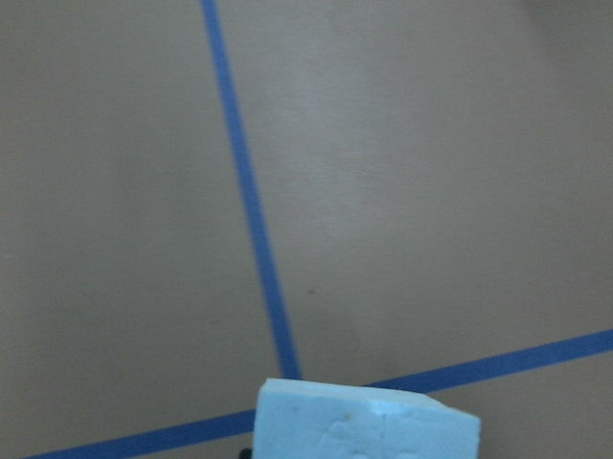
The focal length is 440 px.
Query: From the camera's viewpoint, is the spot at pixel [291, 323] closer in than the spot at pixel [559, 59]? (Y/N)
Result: Y
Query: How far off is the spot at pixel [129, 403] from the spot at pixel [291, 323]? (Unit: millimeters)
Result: That's roughly 90 mm.
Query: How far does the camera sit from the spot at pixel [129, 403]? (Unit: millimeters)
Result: Roughly 221 mm.
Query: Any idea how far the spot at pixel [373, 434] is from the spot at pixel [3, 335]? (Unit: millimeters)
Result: Roughly 213 mm.
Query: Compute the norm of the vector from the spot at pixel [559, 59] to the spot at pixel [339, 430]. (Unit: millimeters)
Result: Just about 280 mm.
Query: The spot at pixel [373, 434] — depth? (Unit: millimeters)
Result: 117 mm.
